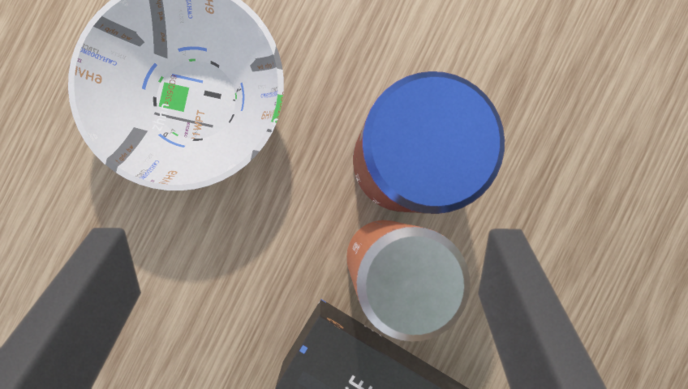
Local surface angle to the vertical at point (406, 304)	90°
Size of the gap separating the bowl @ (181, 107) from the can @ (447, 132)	5.1 cm
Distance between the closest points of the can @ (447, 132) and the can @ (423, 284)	0.7 cm
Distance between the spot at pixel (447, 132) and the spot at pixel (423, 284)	7.9 cm
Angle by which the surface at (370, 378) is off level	0°
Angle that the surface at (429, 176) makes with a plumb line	90°
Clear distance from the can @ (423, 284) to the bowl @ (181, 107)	8.1 cm
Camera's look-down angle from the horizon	88°
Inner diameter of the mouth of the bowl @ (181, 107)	12.5 cm
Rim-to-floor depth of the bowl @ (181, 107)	4.6 cm
